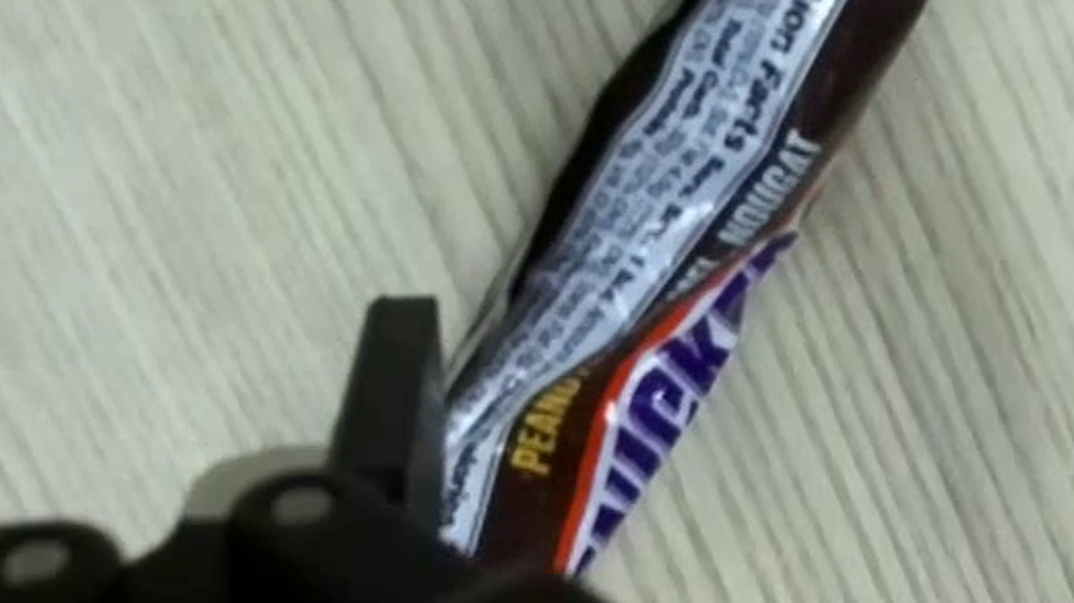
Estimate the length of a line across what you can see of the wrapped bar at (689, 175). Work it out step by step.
Actual span ≈ 3.0 cm
Edges: (586, 117), (794, 234)
Span in pixels = √((794 − 586)² + (234 − 117)²) = 239 px
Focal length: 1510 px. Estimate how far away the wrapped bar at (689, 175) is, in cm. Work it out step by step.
Distance from the camera = focal length × actual span / span in pixels = 1510 × 3.0 / 239 = 19.0 cm
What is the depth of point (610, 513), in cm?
19.9
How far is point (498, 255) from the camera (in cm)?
21.7
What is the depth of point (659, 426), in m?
0.197
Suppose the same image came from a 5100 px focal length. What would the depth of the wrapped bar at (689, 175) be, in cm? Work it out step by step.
Distance from the camera = focal length × actual span / span in pixels = 5100 × 3.0 / 239 = 64.0 cm
